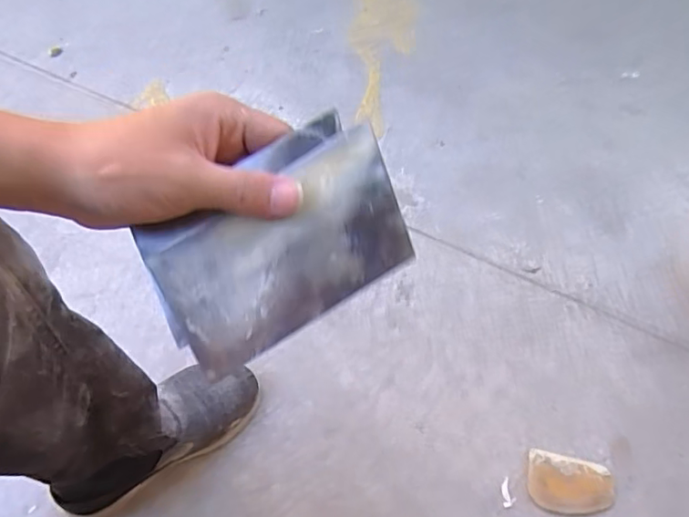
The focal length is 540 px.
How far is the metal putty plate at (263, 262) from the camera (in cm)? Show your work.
Opposite edges: (172, 315), (389, 177)
Actual size: about 12.9 cm
Size in the image = sqrt((389 - 172)^2 + (315 - 177)^2) = 257 px
Depth = focal length * actual size / size in the image = 540 * 12.9 / 257 = 27.1 cm
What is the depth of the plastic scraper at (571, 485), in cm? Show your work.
Opposite edges: (527, 476), (615, 497)
Actual size: about 10.9 cm
Size in the image = sqrt((615 - 527)^2 + (497 - 476)^2) = 90 px
Depth = focal length * actual size / size in the image = 540 * 10.9 / 90 = 65.4 cm
